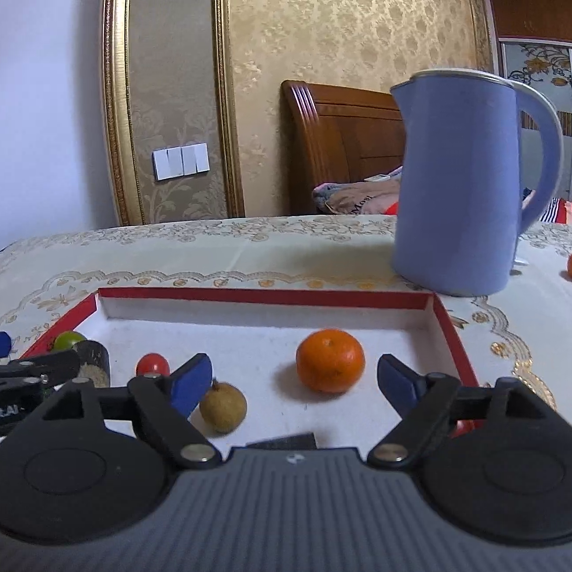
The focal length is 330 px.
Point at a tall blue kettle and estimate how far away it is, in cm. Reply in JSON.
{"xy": [461, 219], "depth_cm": 29.3}
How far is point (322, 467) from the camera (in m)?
0.054
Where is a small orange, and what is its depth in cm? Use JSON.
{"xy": [329, 358], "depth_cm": 19.9}
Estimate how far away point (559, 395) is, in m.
0.173
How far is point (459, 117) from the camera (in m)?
0.260
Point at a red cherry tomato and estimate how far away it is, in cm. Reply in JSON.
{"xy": [150, 362], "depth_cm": 20.9}
